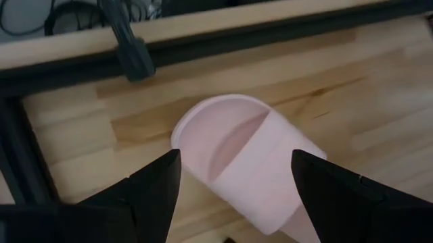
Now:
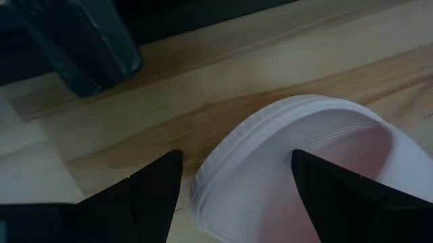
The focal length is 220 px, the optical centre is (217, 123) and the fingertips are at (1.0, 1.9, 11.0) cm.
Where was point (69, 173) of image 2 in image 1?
[111, 127]
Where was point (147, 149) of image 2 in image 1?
[152, 118]
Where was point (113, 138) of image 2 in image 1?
[136, 111]
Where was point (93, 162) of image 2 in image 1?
[124, 122]
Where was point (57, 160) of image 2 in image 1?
[108, 120]
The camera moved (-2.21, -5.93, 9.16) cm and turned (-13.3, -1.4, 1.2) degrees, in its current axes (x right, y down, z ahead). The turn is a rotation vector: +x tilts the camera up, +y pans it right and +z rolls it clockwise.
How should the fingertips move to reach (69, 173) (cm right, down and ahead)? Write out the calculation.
Match in image 1: (111, 127)
Lens distortion: small
With the camera's turn undone = (111, 127) rotated by (13.3, 1.4, -1.2) degrees = (115, 78)
Shift in y = 78 - 173 = -95 px
Pixels from centre = 78 - 123 = -45 px
Depth = (focal length × move down - pixels from centre × move ahead) / shift = (220 × (-5.93) - (-45) × 9.16) / (-95) = (-1304.6 - (-412.2)) / (-95) = -892.4 / (-95) = 9.4 cm
Right of the camera = (x - centre x) × depth / focal length = (69 - 217) × 9.4 / 220 = -6.3 cm
Down from the camera = (y - centre y) × depth / focal length = (173 - 123) × 9.4 / 220 = 2.1 cm
From the fingertips = (right, down, depth) - fingertips = (-6.3, 2.1, 9.4) - (1.0, 1.9, 11.0) = (-7.3, 0.2, -1.6) cm
Between the fingers? no
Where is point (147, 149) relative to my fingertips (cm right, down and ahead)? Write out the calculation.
Match in image 1: (152, 118)
Lens distortion: small
With the camera's turn undone = (152, 118) rotated by (13.3, 1.4, -1.2) degrees = (155, 67)
Shift in y = 67 - 149 = -82 px
Pixels from centre = 67 - 123 = -56 px
Depth = (focal length × move down - pixels from centre × move ahead) / shift = (220 × (-5.93) - (-56) × 9.16) / (-82) = (-1304.6 - (-512.96)) / (-82) = -791.64 / (-82) = 9.7 cm
Right of the camera = (x - centre x) × depth / focal length = (147 - 217) × 9.7 / 220 = -3.1 cm
Down from the camera = (y - centre y) × depth / focal length = (149 - 123) × 9.7 / 220 = 1.1 cm
From the fingertips = (right, down, depth) - fingertips = (-3.1, 1.1, 9.7) - (1.0, 1.9, 11.0) = (-4.1, -0.8, -1.3) cm
Between the fingers? maybe
